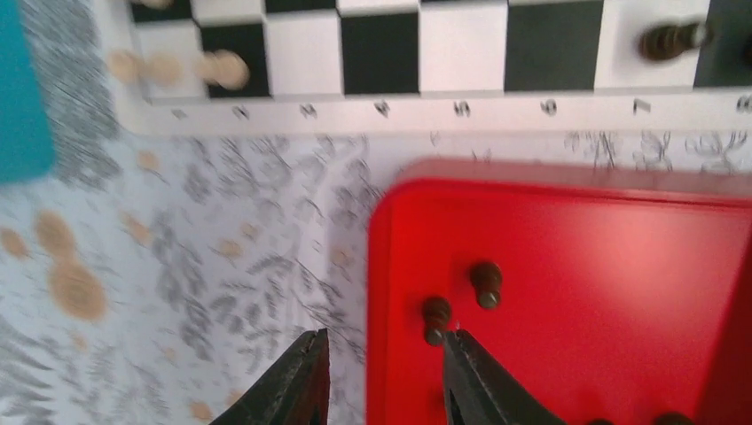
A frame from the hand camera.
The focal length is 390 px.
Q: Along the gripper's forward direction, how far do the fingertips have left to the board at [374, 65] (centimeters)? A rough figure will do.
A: The board at [374, 65]: 12 centimeters.
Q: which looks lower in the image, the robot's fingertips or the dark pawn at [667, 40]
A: The robot's fingertips are lower in the image.
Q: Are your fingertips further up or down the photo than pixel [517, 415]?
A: The fingertips are further up in the photo.
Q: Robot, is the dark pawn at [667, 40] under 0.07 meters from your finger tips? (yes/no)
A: No
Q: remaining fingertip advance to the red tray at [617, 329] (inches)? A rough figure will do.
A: Still 3 inches.
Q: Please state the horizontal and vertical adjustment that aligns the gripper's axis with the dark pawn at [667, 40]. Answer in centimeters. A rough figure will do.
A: Go 10 centimeters to the right and 7 centimeters up.
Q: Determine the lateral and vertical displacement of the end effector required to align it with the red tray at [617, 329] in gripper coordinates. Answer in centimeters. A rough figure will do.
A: Aligning the claw with the red tray at [617, 329] in the tool frame takes 12 centimeters to the right and 6 centimeters down.
